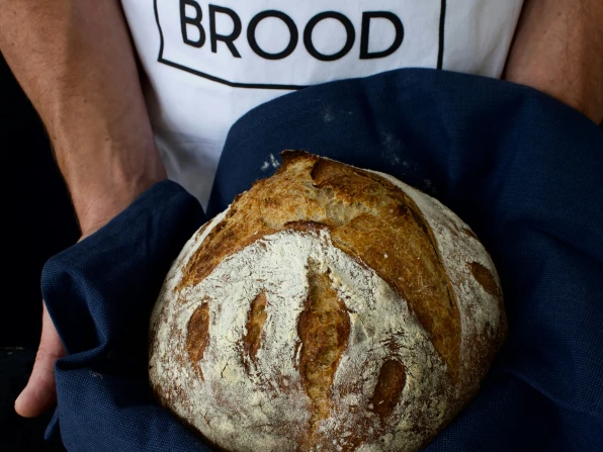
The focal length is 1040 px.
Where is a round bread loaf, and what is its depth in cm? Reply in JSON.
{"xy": [326, 324], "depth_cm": 64.8}
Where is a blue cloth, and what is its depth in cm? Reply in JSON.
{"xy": [533, 241], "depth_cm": 71.3}
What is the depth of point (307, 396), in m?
0.646
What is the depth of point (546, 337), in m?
0.682
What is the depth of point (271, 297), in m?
0.654
